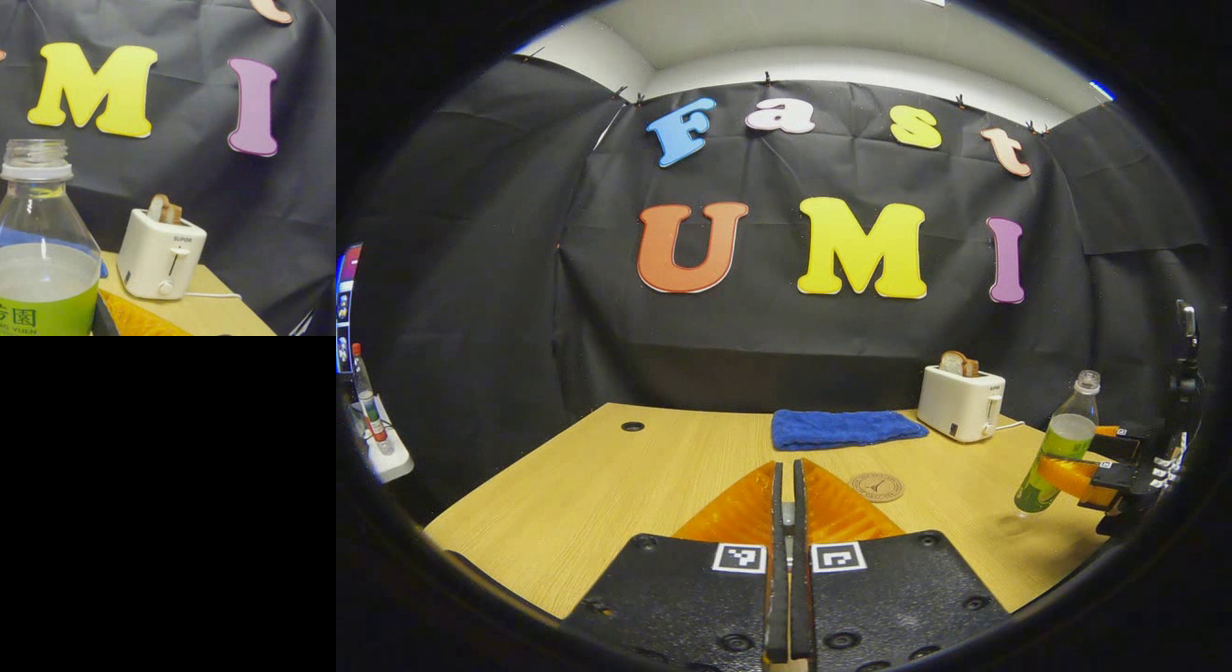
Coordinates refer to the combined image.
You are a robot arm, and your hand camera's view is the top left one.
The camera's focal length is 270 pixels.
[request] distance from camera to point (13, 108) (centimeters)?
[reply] Maybe 68.4cm.
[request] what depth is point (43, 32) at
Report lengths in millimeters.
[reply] Looks like 717mm.
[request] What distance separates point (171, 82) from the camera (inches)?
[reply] Point (171, 82) sits about 28.1in away.
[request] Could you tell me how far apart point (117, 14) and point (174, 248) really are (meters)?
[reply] Approximately 0.801m.
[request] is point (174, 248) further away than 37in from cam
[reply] No
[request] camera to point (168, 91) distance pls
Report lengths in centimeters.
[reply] About 71.1cm.
